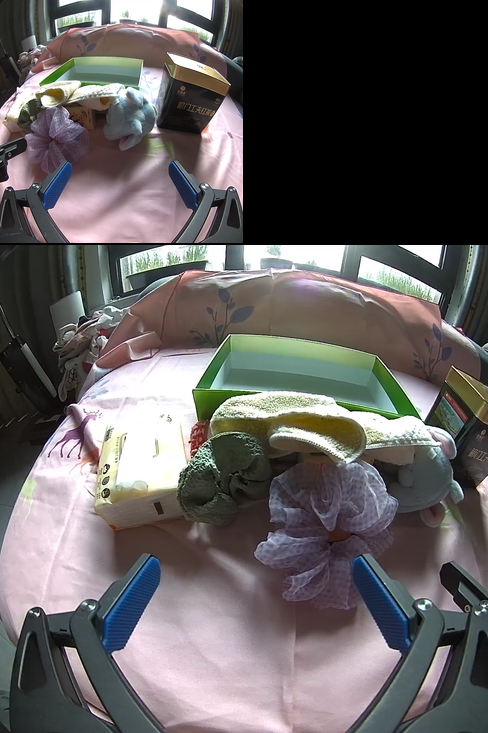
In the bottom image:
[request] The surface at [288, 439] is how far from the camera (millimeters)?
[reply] About 162 mm
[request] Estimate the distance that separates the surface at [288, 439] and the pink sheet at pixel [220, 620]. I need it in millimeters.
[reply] About 148 mm
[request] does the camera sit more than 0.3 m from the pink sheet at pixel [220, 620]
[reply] No
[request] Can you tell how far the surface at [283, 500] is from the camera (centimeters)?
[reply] About 16.1 cm
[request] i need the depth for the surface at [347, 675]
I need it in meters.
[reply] About 0.124 m
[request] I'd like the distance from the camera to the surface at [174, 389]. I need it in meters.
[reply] About 0.351 m
